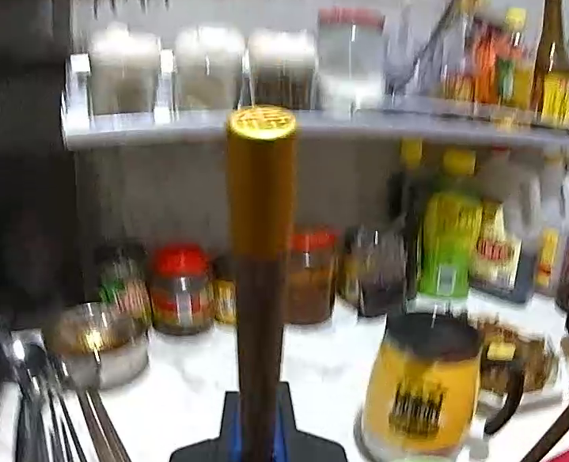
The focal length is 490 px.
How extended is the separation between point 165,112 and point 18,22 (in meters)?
0.216

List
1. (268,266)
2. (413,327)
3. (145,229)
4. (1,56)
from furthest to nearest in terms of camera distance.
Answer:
(145,229) > (1,56) > (413,327) > (268,266)

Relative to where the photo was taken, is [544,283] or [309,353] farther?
[544,283]

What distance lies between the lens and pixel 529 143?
2.197 feet

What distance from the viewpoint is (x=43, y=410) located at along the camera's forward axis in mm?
449

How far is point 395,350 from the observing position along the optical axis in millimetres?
378

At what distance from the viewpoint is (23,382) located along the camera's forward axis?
480mm

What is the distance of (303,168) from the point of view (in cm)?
68.9

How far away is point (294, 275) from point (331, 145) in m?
0.195

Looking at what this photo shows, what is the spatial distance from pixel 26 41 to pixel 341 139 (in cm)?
44.4

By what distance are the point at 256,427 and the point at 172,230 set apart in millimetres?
586

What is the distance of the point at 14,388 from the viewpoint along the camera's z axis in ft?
1.561

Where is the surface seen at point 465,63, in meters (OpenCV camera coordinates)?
(0.265, -0.249, 0.651)

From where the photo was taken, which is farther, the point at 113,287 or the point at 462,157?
the point at 462,157

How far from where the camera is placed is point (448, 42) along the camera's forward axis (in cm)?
62.4

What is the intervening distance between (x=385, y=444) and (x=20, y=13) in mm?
601

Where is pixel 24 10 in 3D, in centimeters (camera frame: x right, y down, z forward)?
(-29.6, -26.9, 47.3)

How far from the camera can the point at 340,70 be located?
1.897 feet

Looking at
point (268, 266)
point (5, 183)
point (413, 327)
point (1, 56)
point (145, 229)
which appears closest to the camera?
point (268, 266)

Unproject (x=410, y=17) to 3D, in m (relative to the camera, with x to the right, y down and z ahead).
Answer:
(0.164, -0.279, 0.575)

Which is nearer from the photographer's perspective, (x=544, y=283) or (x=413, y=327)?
(x=413, y=327)

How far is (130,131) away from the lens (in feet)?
1.523

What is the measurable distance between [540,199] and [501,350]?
0.472 m
